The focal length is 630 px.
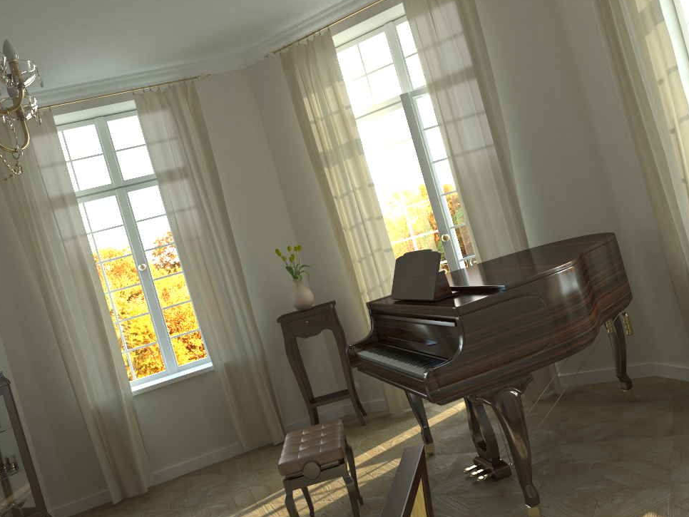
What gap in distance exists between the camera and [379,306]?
423 cm

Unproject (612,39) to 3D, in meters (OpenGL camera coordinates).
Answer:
(1.70, 1.39, -4.00)

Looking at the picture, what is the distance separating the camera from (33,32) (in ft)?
14.4

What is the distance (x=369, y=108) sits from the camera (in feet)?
19.2

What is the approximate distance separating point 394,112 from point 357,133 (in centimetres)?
55

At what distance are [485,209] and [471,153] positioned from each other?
46 centimetres

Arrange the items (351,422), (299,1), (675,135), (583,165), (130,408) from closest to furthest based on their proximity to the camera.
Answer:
(675,135) < (583,165) < (299,1) < (130,408) < (351,422)

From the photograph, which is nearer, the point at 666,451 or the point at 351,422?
the point at 666,451

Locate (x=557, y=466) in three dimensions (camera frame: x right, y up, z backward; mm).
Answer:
(1250, -1218, -3715)

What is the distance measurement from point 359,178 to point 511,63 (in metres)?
1.56

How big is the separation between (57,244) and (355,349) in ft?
9.27

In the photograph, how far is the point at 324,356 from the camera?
6.13m

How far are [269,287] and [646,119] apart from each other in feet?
11.6

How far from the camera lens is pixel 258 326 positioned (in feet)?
19.6

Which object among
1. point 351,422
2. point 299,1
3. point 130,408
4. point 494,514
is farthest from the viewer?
point 351,422

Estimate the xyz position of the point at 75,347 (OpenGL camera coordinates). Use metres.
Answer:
(-2.29, -0.76, -5.42)

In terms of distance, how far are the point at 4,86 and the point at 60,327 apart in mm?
2034

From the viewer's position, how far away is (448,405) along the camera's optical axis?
18.0ft

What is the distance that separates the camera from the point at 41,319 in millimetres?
5509

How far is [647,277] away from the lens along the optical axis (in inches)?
180

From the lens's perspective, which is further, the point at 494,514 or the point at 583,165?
the point at 583,165

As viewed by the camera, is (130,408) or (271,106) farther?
(271,106)

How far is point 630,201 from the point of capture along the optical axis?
4.52 m
